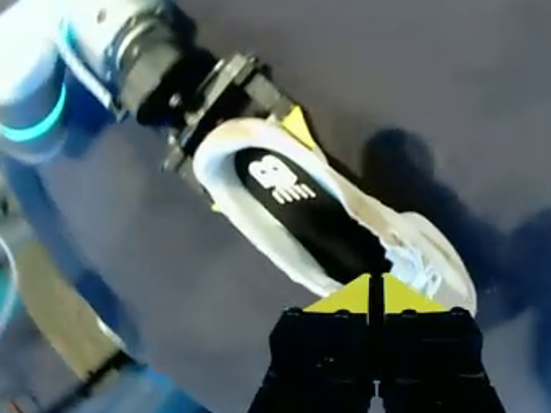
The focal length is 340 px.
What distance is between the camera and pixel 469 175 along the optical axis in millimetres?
292

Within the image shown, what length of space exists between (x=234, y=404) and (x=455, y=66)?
0.510 meters

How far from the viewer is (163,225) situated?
15.62 inches

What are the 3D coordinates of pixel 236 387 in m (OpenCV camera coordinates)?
(-0.070, 0.248, 0.422)

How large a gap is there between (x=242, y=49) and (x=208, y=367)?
1.296 ft

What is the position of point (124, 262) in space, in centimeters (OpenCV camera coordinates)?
(-20.9, 8.0, 42.8)

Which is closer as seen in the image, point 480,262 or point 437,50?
point 437,50

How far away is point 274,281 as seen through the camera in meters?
0.370

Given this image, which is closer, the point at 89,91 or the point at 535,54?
the point at 535,54

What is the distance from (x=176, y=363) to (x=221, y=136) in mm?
359

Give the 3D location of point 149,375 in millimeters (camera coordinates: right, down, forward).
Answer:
(-359, 439, 773)

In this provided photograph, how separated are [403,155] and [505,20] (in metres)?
0.184

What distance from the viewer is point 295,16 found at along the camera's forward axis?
310 mm

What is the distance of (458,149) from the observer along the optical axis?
0.952 feet

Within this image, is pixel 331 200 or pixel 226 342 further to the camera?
pixel 226 342

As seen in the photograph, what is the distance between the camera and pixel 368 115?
30.9 centimetres

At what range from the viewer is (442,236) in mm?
296

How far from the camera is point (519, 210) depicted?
28.3 centimetres

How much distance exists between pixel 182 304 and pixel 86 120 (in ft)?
0.887

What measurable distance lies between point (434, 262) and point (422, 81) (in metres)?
0.173

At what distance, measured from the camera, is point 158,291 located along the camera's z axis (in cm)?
42.0
